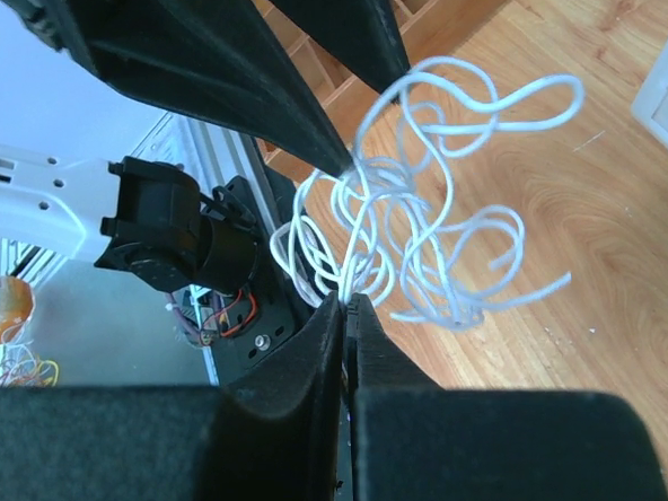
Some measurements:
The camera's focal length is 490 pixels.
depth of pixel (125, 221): 352 millimeters
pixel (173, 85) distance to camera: 153 millimeters
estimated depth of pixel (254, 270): 454 millimeters
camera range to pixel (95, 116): 655 millimeters
